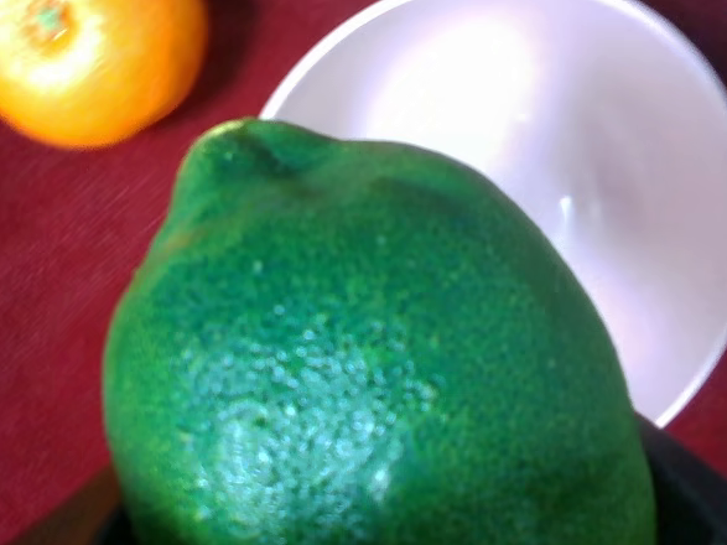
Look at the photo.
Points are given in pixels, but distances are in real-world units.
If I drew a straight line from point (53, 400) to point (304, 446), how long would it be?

26.4 cm.

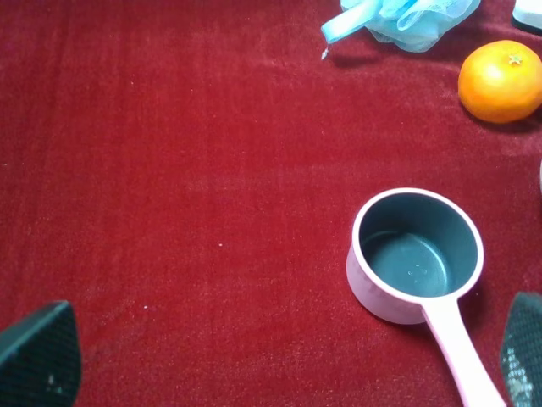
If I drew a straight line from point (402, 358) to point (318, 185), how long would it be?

15.4 cm.

